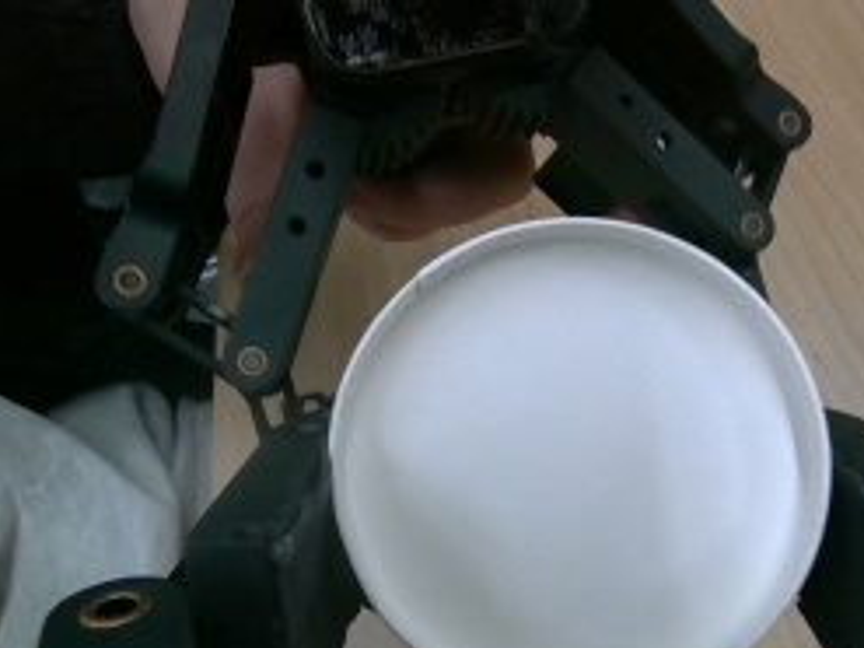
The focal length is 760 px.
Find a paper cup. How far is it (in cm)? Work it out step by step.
Location: (578, 446)
Edge pixels: (334, 465), (827, 465)
Size in pixels = 827 - 334 = 493 px
Real size ≈ 5.3 cm
Depth = focal length · real size / size in pixels = 760 · 5.3 / 493 = 8.2 cm
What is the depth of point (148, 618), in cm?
6.6
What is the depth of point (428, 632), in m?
0.080
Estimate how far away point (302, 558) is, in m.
0.073
